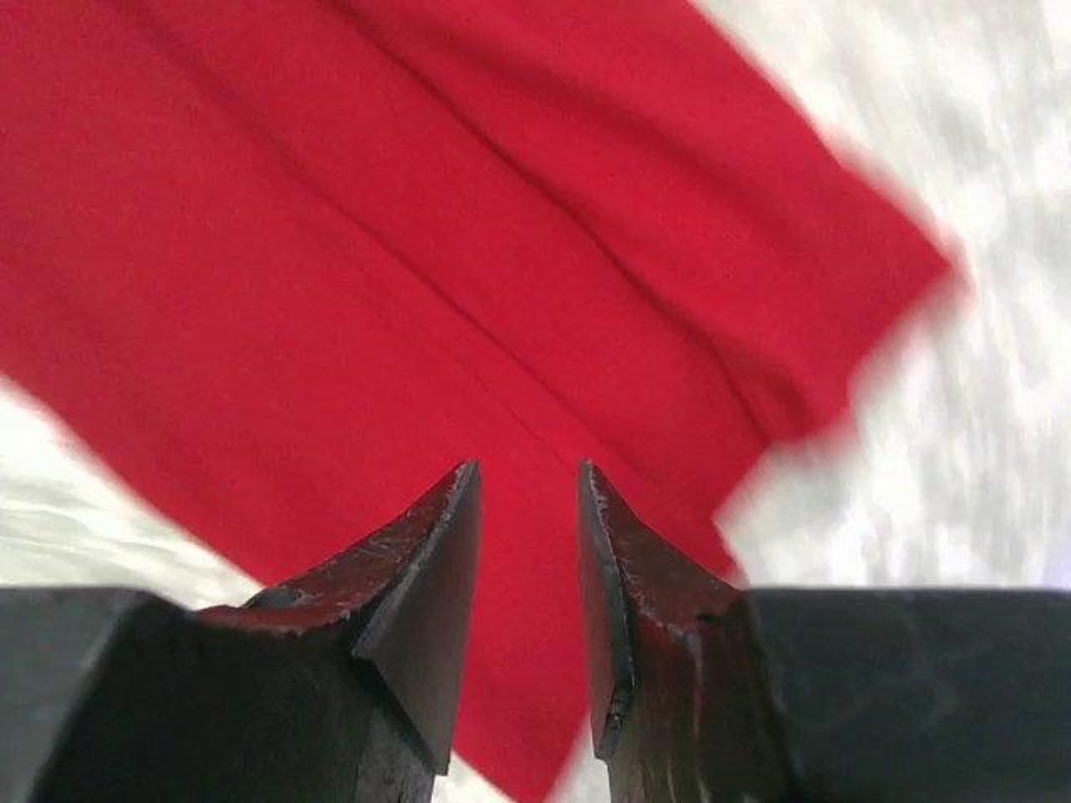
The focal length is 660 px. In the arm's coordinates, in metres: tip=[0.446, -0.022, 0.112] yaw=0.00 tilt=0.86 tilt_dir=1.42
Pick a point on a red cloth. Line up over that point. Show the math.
Red cloth: at (340, 250)
Going straight down, the gripper lands at: (494, 439)
Error right in the picture ≈ -0.055 m
Error up in the picture ≈ 0.068 m
Picture right, in the arm's axes = (cos(yaw), sin(yaw)) = (cos(0.00), sin(0.00)) = (1.000, 0.000)
Picture up, in the arm's axes = (-sin(yaw), cos(yaw)) = (0.000, 1.000)
Move = error right × picture right + error up × picture up = -0.055 × (1.000, 0.000) + 0.068 × (0.000, 1.000) = (-0.055, 0.068) m
Target = tip + move = (0.446, -0.022) + (-0.055, 0.068) = (0.391, 0.046) m
Length of the move = √((-0.055)² + 0.068²) = 0.087 m
Lined up to begin with (within 0.02 m)? 0.087 ≥ 0.02, so no
